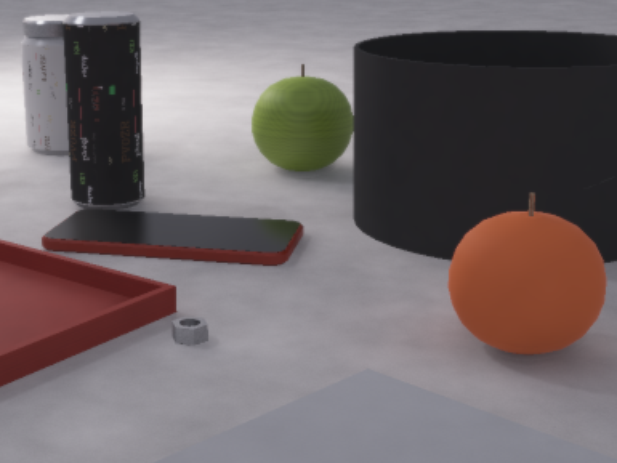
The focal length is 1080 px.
Operator: Can you measure the can at (104, 109) to the point at (98, 191)?
a: 37 mm b: 24 mm c: 15 mm d: 58 mm
Robot: d
Operator: Can you measure the nut at (189, 330) to the point at (242, 125)?
a: 566 mm b: 1091 mm
Robot: a
Operator: Can you measure the point at (183, 253) to the point at (194, 454)?
a: 142 mm b: 66 mm c: 306 mm
Robot: c
Operator: Can you measure the point at (523, 220) to the point at (340, 207)?
a: 578 mm b: 275 mm
Robot: b
Operator: Estimate the distance from the camera to the nut at (189, 330).
a: 515 mm b: 151 mm c: 279 mm d: 82 mm
Robot: a
